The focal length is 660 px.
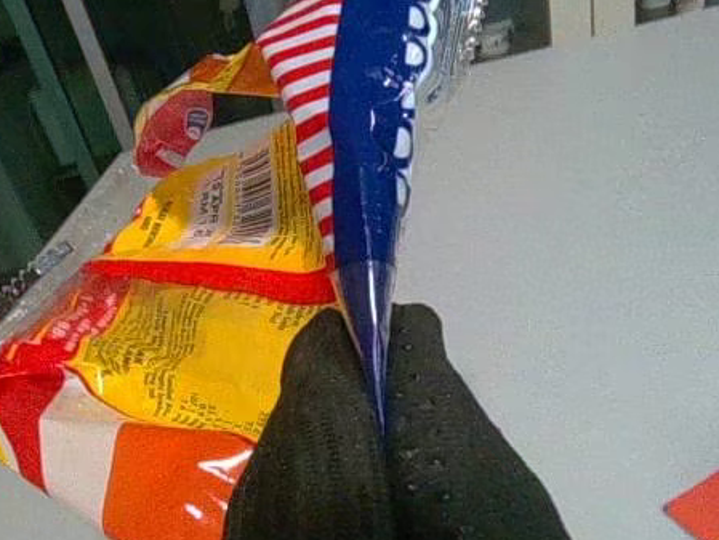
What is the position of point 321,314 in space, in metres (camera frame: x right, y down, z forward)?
(-0.006, 0.006, 0.091)

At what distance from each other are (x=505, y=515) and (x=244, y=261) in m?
0.09

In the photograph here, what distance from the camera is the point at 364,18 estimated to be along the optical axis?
10.8 cm

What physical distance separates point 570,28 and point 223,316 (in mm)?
956

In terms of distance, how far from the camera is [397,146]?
0.309 ft

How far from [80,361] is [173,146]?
2.47 inches

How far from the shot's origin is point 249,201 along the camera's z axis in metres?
0.15

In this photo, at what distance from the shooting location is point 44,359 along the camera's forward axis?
142mm

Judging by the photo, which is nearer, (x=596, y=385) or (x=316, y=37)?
(x=316, y=37)

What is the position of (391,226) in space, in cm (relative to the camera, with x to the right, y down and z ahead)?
(0.4, -0.6, 8.9)

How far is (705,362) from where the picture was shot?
247 millimetres

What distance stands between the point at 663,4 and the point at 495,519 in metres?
1.12

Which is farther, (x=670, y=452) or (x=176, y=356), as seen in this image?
(x=670, y=452)

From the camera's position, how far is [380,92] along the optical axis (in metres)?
0.10

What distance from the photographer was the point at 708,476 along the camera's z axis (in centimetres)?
20.2

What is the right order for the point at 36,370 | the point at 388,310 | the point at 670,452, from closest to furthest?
1. the point at 388,310
2. the point at 36,370
3. the point at 670,452

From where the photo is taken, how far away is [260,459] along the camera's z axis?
0.07 m

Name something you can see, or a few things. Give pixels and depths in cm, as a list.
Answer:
- yellow-orange snack wrapper (199, 326): 13.8 cm
